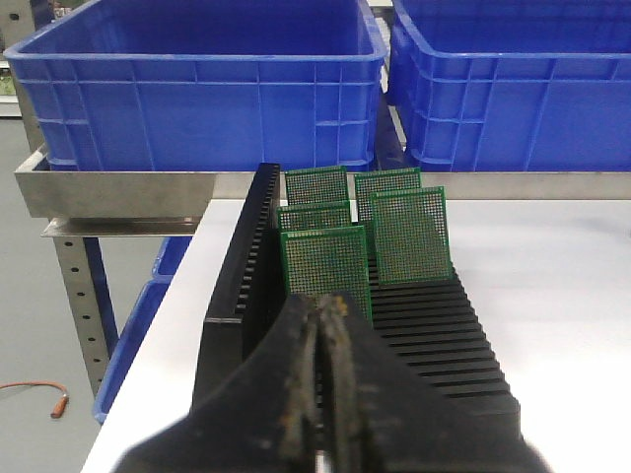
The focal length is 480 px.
Operator: dist pixel (150,92) to pixel (592,435) in m? Digits only.
Robot: 0.518
Operator: Work out how far pixel (170,33) is from the camera's viewpoint. In m, please. Digits only.
Robot: 0.815
Operator: Is pixel (556,414) nearer to the camera than pixel (464,113), or the other way round?
Robot: pixel (556,414)
